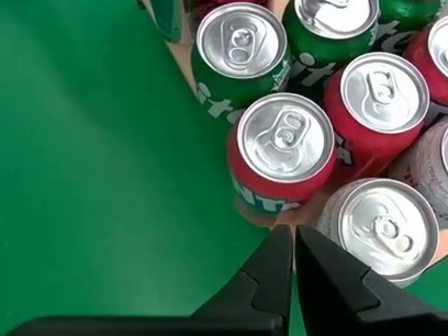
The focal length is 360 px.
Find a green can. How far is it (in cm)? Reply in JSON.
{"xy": [239, 59], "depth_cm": 21.0}
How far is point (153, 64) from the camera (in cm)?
39.0
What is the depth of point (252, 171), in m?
0.197
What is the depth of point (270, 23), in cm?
21.8
